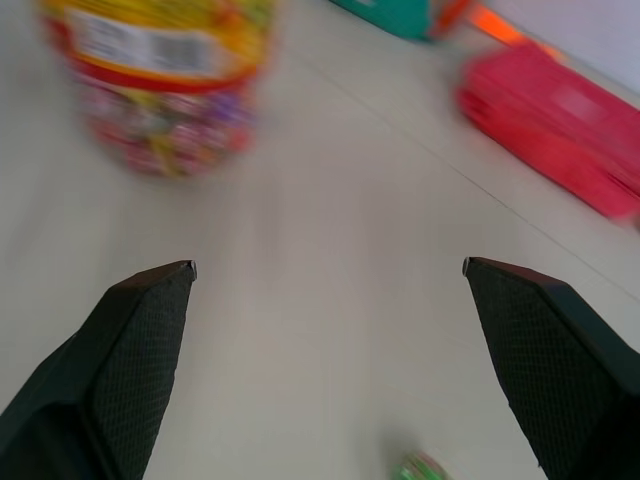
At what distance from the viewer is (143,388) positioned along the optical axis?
7.1cm

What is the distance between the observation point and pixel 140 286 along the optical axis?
75mm

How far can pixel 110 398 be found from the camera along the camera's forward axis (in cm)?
6.0

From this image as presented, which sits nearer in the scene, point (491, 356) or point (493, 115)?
point (491, 356)

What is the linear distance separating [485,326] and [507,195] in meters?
0.327

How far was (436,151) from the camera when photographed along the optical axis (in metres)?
0.389

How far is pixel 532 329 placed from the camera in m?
0.074

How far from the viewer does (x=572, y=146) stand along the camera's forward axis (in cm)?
38.2

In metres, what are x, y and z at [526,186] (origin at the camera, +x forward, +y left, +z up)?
(0.396, -0.215, 0.052)

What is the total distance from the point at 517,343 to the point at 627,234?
41.2cm

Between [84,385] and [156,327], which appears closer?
[84,385]

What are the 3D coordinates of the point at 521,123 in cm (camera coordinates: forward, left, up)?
(39.2, -20.8, 11.5)

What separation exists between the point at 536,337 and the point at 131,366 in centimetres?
7.3

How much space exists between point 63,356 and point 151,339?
1.7 cm

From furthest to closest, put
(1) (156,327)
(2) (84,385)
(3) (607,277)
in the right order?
(3) (607,277) → (1) (156,327) → (2) (84,385)

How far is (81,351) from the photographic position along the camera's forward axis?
0.200ft

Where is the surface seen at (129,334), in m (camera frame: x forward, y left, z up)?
(0.066, 0.031, -0.016)

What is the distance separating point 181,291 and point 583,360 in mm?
80

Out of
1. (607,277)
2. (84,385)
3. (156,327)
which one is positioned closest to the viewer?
(84,385)

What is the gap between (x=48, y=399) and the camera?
5.5 cm

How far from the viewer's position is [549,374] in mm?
69

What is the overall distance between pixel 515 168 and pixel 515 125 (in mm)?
43
